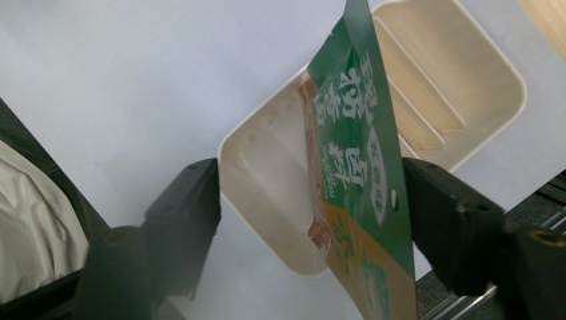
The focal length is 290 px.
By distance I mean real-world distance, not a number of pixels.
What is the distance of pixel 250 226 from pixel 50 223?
371 mm

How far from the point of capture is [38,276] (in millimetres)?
409

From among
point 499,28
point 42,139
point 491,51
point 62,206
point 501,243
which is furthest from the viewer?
point 62,206

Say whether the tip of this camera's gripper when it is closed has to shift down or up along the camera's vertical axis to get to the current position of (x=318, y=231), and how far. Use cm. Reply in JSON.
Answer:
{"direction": "down", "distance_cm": 6.7}

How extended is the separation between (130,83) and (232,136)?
0.469 ft

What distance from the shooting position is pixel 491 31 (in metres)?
0.309

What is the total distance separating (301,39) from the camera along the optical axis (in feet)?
1.022

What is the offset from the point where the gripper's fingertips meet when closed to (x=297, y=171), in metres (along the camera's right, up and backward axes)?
(0.007, -0.006, -0.212)

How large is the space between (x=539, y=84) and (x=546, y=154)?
7.7 centimetres

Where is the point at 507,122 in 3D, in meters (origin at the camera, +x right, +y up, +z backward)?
(0.179, 0.030, -0.228)

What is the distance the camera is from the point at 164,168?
13.09 inches

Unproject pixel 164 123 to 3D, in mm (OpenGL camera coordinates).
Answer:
(-133, 41, -327)

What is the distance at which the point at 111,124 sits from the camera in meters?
0.331

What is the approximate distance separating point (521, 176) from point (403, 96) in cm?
17.2

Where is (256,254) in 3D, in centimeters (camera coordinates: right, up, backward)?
(-3.0, -11.1, -34.0)

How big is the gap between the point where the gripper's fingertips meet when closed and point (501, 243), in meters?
0.063

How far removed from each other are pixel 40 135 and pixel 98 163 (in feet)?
0.246

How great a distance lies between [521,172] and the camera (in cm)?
32.1

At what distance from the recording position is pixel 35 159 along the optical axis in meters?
0.453

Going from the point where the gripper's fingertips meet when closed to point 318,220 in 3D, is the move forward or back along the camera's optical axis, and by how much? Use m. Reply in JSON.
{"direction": "forward", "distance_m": 0.185}

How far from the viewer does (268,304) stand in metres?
0.344

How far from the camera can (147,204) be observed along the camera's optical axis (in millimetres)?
339

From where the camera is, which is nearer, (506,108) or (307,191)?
(506,108)

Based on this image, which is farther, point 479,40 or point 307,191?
point 307,191

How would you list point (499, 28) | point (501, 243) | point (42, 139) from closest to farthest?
point (501, 243)
point (499, 28)
point (42, 139)

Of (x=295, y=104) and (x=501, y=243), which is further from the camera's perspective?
(x=295, y=104)

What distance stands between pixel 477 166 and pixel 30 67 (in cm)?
51.8
